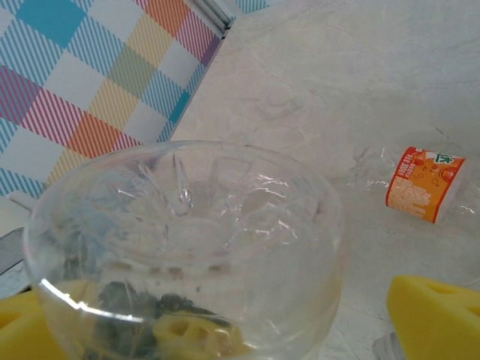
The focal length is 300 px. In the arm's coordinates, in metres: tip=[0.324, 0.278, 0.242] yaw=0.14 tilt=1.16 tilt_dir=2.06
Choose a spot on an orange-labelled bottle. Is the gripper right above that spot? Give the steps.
Orange-labelled bottle: pixel (424, 184)
Spot straight below the gripper: (411, 341)
Error right in the picture ≈ 0.053 m
Error up in the picture ≈ 0.107 m
Picture right, in the arm's axes = (cos(yaw), sin(yaw)) = (cos(0.14), sin(0.14)) = (0.990, 0.140)
Picture up, in the arm's axes = (-sin(yaw), cos(yaw)) = (-0.140, 0.990)
Move = error right × picture right + error up × picture up = 0.053 × (0.990, 0.140) + 0.107 × (-0.140, 0.990) = (0.037, 0.113) m
Target = tip + move = (0.324, 0.278) + (0.037, 0.113) = (0.361, 0.391) m
Length of the move = √(0.037² + 0.113²) = 0.119 m
Lined up (within 0.02 m)? 0.119 ≥ 0.02, so no
